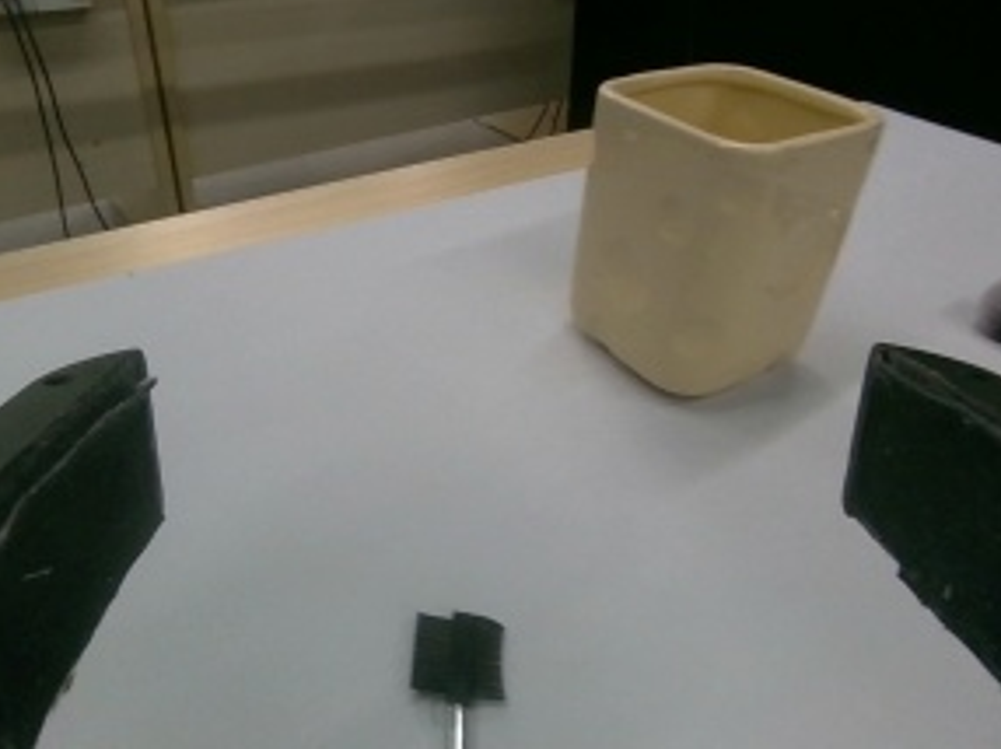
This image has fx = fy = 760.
Sweeping your eyes across from the left edge, would the cup be seen after or before the midpoint?
Answer: After
If this photo were placed immediately to the right of another photo, would the cup be closer to the join than to this photo's outer edge?
Answer: No
